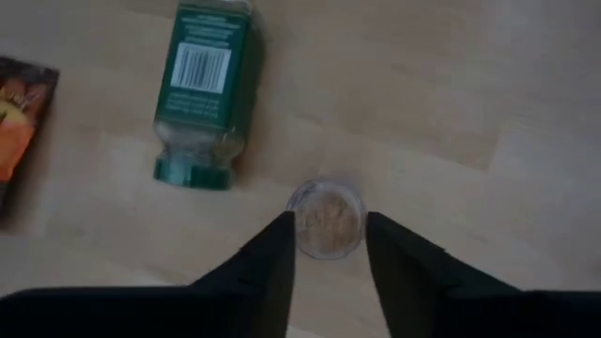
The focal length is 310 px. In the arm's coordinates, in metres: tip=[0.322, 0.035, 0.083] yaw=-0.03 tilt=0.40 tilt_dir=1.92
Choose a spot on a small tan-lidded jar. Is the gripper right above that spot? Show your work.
Small tan-lidded jar: at (326, 206)
Going straight down, the gripper lands at: (335, 214)
Error right in the picture ≈ -0.004 m
Error up in the picture ≈ 0.003 m
Picture right, in the arm's axes = (cos(yaw), sin(yaw)) = (cos(-0.03), sin(-0.03)) = (1.000, -0.030)
Picture up, in the arm's axes = (-sin(yaw), cos(yaw)) = (0.030, 1.000)
Move = error right * picture right + error up * picture up = -0.004 * (1.000, -0.030) + 0.003 * (0.030, 1.000) = (-0.004, 0.003) m
New position = tip + move = (0.322, 0.035) + (-0.004, 0.003) = (0.318, 0.038) m
Distance to move = sqrt((-0.004)^2 + 0.003^2) = 0.005 m
Lined up (within 0.02 m)? 0.005 < 0.02, so yes
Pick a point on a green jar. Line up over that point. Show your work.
Green jar: at (208, 97)
Going straight down, the gripper lands at: (335, 214)
Error right in the picture ≈ -0.067 m
Error up in the picture ≈ 0.056 m
Picture right, in the arm's axes = (cos(yaw), sin(yaw)) = (cos(-0.03), sin(-0.03)) = (1.000, -0.030)
Picture up, in the arm's axes = (-sin(yaw), cos(yaw)) = (0.030, 1.000)
Move = error right * picture right + error up * picture up = -0.067 * (1.000, -0.030) + 0.056 * (0.030, 1.000) = (-0.065, 0.058) m
New position = tip + move = (0.322, 0.035) + (-0.065, 0.058) = (0.257, 0.093) m
Distance to move = sqrt((-0.065)^2 + 0.058^2) = 0.087 m
Already lined up (within 0.02 m)? 0.087 >= 0.02, so no
